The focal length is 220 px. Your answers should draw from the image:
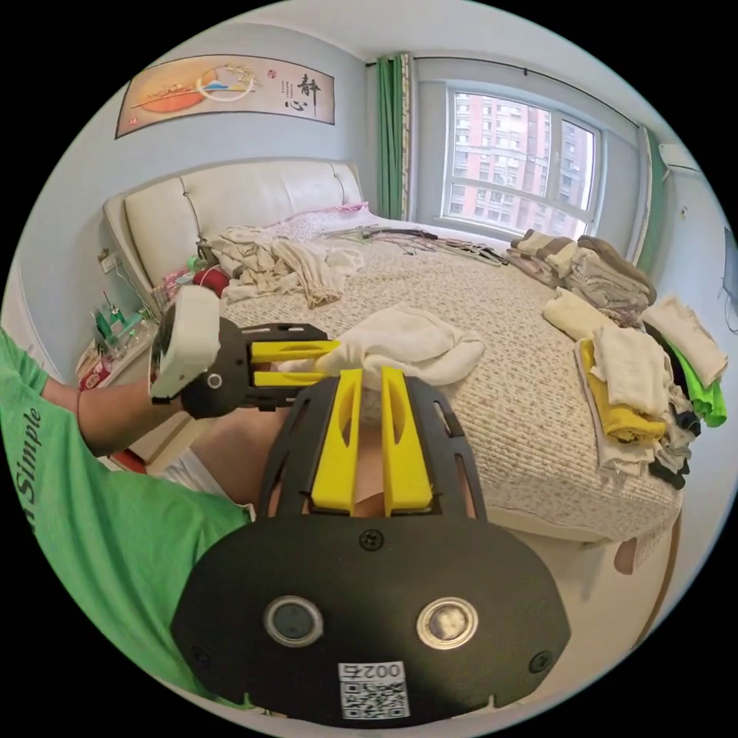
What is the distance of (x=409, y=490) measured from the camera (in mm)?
62

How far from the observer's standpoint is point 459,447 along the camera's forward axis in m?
0.07

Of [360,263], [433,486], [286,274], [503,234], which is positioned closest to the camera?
[433,486]

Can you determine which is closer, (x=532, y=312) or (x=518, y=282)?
(x=532, y=312)

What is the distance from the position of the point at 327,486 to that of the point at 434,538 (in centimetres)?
3.6

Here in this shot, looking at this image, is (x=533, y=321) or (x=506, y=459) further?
(x=533, y=321)

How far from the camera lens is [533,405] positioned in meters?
0.34

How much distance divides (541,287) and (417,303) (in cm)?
68.9

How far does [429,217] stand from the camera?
219.0 cm

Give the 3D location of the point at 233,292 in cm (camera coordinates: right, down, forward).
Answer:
(-46.2, -27.7, 60.4)

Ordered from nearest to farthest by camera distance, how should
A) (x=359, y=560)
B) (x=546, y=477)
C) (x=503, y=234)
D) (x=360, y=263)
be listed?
(x=359, y=560) < (x=546, y=477) < (x=360, y=263) < (x=503, y=234)

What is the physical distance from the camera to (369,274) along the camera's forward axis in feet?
2.34

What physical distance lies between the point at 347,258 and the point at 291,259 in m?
0.21

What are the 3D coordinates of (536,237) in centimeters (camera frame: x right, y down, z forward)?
(85.1, -70.6, 77.6)

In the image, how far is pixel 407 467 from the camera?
0.07 metres

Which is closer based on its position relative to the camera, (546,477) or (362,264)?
(546,477)

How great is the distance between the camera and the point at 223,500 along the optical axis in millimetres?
263

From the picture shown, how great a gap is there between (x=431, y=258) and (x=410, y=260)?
0.421ft

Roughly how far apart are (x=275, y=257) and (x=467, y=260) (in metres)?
0.89

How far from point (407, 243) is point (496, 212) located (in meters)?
1.96

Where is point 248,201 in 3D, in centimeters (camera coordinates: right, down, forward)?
(-74.6, -105.2, 92.8)

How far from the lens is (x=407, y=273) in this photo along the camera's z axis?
2.508ft

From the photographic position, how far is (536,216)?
5.572 ft
